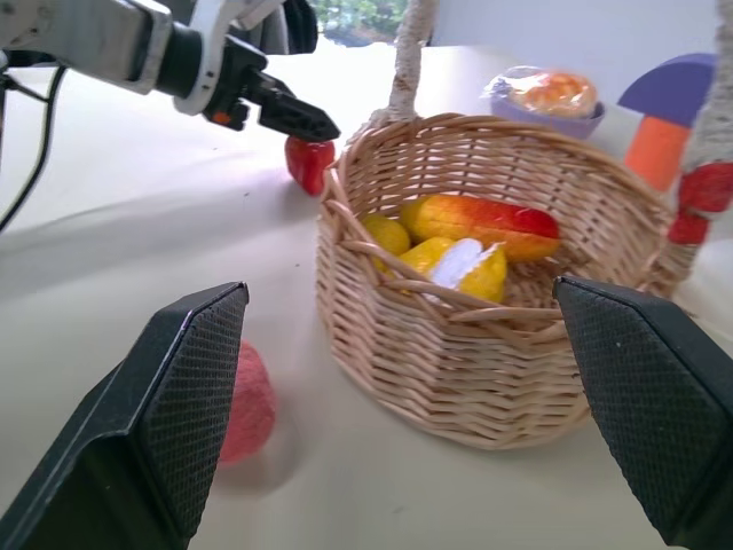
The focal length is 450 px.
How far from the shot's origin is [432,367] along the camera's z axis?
0.20 m

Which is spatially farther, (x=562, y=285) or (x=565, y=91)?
(x=565, y=91)

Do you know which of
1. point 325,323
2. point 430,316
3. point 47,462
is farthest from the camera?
point 325,323

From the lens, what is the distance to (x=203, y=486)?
0.07 m

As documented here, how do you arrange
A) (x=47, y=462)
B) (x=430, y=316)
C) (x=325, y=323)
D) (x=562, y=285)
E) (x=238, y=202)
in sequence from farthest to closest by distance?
1. (x=238, y=202)
2. (x=325, y=323)
3. (x=430, y=316)
4. (x=562, y=285)
5. (x=47, y=462)

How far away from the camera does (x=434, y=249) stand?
277 mm

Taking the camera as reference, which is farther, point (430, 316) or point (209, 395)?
point (430, 316)

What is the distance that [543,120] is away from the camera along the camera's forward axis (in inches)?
19.22

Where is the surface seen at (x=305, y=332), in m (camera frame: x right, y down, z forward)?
(-0.035, 0.037, 0.284)

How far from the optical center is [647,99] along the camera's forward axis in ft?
1.27

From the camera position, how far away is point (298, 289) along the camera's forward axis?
315 millimetres

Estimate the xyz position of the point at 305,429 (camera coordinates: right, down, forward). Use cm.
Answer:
(-2.9, 8.0, 23.2)

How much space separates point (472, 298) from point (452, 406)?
0.218 ft

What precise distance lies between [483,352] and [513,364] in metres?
0.01

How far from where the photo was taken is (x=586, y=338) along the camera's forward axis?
8.8 cm

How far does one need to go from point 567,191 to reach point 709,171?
14.8cm

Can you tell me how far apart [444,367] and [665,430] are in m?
0.14

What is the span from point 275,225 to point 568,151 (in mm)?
223

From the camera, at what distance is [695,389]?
0.06 meters

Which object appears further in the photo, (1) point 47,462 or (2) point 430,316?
(2) point 430,316

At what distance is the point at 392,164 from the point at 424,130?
0.03m

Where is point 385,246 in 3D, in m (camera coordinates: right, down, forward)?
(0.016, -0.018, 0.290)

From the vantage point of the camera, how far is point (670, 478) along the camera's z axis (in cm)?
6.5
